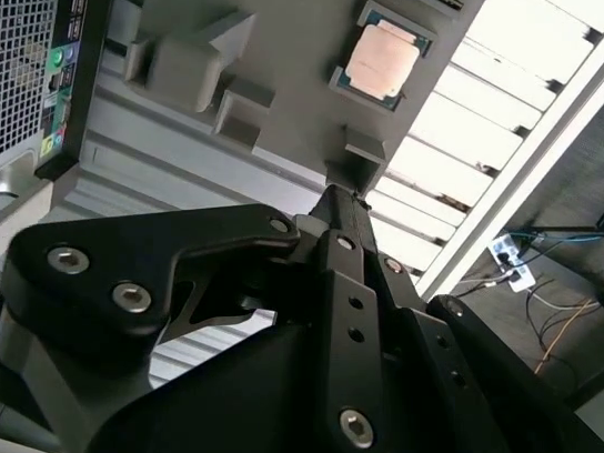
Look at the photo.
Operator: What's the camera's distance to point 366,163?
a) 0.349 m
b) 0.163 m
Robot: a) 0.349 m
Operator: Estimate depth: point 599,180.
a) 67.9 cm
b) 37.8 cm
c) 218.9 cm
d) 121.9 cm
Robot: d) 121.9 cm
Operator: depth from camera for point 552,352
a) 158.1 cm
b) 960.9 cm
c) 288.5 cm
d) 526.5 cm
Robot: a) 158.1 cm
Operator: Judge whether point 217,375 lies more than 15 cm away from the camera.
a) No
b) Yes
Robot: a) No
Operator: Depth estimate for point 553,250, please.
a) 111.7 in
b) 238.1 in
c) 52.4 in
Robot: c) 52.4 in
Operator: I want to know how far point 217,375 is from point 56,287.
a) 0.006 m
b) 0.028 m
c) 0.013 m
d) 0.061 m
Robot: b) 0.028 m
